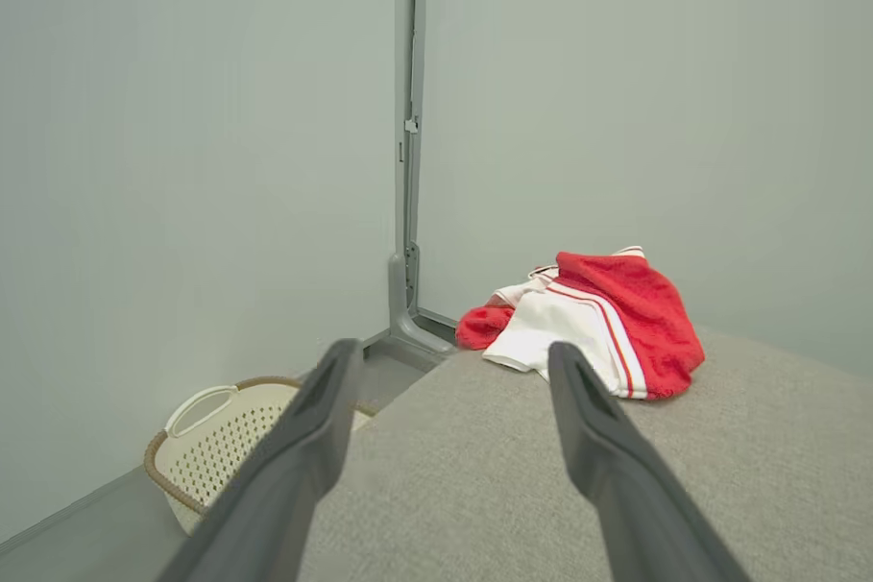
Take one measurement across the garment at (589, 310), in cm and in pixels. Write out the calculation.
Physical span ≈ 19.4 cm
Edge pixels: (501, 288), (699, 339)
Span in the image = √((699 − 501)² + (339 − 288)²) = 204 px
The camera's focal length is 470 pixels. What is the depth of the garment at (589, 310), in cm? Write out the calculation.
Distance = focal length × physical span ÷ span in the image = 470 × 19.4 ÷ 204 = 44.7 cm
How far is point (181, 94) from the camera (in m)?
0.55
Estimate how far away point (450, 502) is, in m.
0.29
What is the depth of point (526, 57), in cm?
79.2
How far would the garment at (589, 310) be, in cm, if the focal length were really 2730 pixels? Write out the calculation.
Distance = focal length × physical span ÷ span in the image = 2730 × 19.4 ÷ 204 = 259.6 cm
